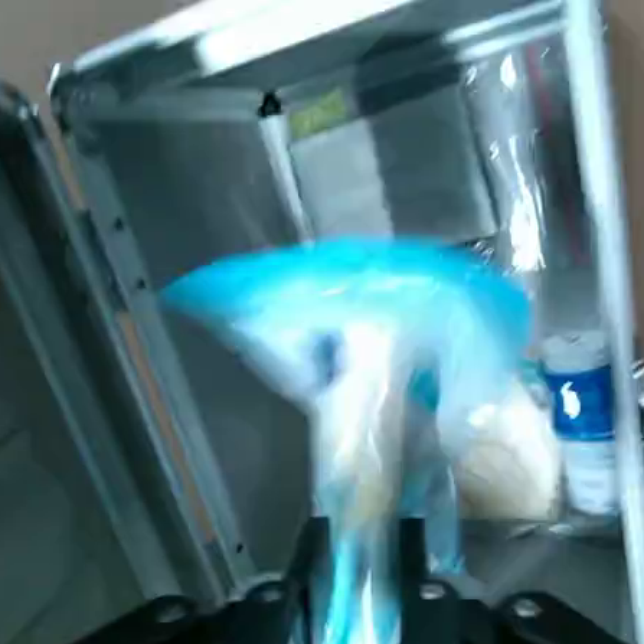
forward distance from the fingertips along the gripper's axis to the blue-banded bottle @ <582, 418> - 0.080 metres.
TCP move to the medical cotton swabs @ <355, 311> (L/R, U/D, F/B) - Left 0.003 metres, then up 0.064 metres, then forward 0.007 metres.
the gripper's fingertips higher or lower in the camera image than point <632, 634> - Higher.
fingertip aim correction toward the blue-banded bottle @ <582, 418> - Right 0.085 metres, then up 0.016 metres.
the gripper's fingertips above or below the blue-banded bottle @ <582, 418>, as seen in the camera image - Below.
